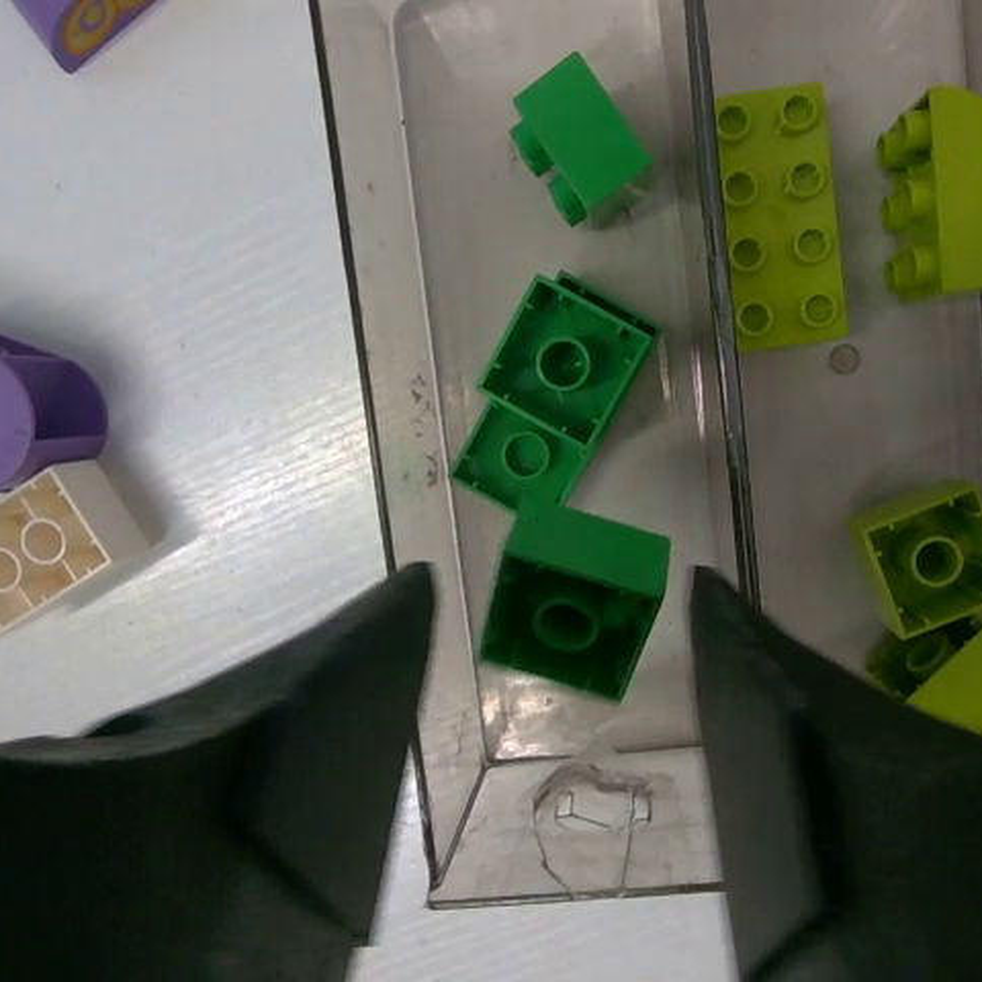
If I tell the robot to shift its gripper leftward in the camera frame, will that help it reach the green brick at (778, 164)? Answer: no
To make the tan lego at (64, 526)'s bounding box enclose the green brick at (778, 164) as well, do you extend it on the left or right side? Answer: right
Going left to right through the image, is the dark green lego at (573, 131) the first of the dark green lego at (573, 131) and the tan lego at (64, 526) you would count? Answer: no
